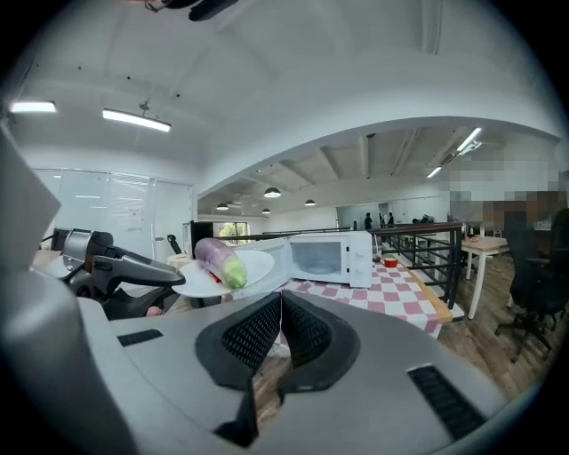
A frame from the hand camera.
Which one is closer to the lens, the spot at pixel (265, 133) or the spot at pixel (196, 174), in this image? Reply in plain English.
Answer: Looks like the spot at pixel (265, 133).
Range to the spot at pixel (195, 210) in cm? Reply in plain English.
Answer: I'd say 307 centimetres.
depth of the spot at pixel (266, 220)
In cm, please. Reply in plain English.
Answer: Roughly 651 centimetres from the viewpoint.
